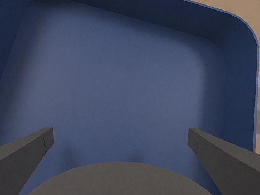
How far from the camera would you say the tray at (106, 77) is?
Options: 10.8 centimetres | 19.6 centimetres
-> 19.6 centimetres
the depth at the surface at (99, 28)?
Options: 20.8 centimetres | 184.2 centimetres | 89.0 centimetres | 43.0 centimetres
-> 20.8 centimetres
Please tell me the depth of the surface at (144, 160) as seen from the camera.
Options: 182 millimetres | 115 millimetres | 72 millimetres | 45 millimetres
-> 182 millimetres
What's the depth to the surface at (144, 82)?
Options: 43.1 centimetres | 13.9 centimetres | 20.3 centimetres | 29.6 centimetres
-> 20.3 centimetres
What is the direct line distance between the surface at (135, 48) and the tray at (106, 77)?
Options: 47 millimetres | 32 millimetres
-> 47 millimetres
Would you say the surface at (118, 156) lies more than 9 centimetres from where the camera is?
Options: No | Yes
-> Yes
